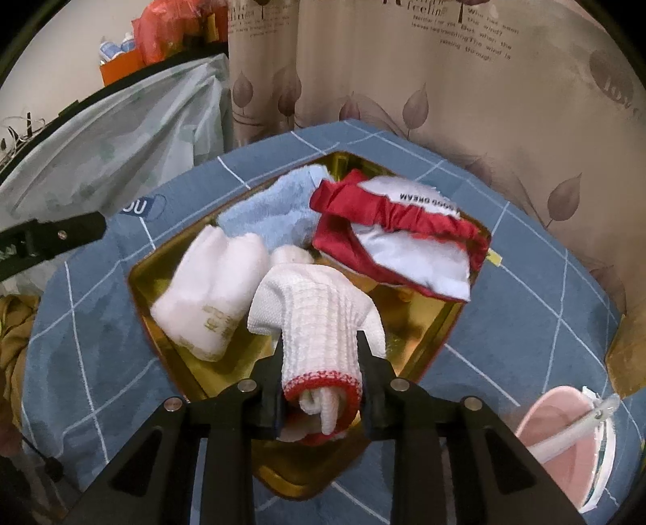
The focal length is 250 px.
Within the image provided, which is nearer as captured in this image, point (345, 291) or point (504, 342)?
point (345, 291)

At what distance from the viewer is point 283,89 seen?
50.1 centimetres

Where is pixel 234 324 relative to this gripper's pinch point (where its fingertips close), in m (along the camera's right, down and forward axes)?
(-0.052, -0.007, 0.008)

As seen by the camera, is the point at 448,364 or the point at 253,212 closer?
the point at 448,364

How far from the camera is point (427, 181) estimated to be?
0.300 m

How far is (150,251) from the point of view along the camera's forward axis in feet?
0.694

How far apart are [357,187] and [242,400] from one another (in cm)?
12.4

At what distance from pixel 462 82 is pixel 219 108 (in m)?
0.581

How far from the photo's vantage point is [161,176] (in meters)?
0.542

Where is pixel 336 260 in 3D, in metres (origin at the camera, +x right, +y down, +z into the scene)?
(0.009, -0.008, 0.152)

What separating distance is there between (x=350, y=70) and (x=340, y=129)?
143 millimetres

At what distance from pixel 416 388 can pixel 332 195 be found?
10.9cm

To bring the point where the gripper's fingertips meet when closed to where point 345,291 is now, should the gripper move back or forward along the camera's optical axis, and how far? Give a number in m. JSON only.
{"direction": "back", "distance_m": 0.018}

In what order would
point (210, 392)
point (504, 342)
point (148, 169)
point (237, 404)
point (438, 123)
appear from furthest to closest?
point (148, 169)
point (438, 123)
point (504, 342)
point (210, 392)
point (237, 404)

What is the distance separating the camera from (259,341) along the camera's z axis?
0.163 metres

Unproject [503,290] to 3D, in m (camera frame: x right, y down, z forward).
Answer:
(0.180, 0.017, 0.198)

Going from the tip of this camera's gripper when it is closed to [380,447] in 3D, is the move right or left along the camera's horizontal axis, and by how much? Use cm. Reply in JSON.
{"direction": "right", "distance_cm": 3.5}

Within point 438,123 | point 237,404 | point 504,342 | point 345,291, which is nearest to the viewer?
point 237,404

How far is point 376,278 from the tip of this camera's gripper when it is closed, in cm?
4.7

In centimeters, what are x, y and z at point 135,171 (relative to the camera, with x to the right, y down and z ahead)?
(-51.2, -28.0, 49.6)

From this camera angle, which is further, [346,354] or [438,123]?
[438,123]

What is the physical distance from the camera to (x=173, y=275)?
6.36 inches

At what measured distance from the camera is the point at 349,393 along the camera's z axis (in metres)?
0.074

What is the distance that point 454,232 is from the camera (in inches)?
5.13

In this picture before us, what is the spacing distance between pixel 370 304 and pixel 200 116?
686 mm

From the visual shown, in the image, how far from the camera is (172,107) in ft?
1.486

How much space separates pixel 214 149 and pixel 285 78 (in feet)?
0.917
